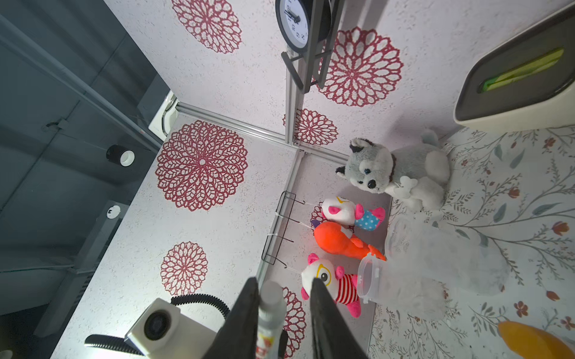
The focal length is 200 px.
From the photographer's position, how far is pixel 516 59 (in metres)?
0.29

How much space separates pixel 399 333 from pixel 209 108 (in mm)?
939

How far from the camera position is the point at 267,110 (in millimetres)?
723

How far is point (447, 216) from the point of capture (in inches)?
17.11

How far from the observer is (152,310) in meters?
0.18

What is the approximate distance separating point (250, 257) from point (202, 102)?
60.9 centimetres

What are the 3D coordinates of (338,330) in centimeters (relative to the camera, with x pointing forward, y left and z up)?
(6.5, -1.6, -4.4)

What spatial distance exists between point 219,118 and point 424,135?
29.64 inches

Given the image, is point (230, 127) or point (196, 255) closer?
point (196, 255)

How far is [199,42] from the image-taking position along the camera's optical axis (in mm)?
539

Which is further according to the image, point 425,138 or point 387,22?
point 425,138

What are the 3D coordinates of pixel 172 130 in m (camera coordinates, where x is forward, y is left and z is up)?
(0.874, 0.508, 0.202)

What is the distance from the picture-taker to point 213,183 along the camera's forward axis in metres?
0.82

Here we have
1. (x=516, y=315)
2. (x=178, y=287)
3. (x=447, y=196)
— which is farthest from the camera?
(x=178, y=287)

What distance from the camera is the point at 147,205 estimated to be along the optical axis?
0.79 metres

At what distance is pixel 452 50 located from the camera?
0.36 m

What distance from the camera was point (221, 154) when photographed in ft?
2.79

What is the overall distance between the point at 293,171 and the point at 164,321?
659mm

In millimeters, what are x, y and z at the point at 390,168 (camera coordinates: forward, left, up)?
(465, -235, 25)

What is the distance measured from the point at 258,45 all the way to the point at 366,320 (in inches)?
31.45

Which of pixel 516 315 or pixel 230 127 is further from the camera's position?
pixel 230 127

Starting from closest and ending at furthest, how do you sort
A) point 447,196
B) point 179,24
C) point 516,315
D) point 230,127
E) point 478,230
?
point 516,315
point 478,230
point 447,196
point 179,24
point 230,127

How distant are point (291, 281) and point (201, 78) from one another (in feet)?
2.39
